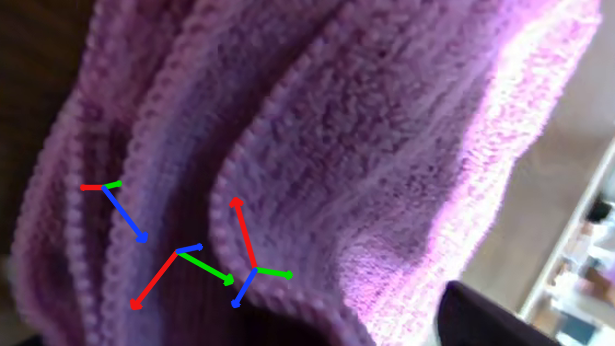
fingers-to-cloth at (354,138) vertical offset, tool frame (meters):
0.045 up
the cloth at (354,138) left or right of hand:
right
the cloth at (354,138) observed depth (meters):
0.077
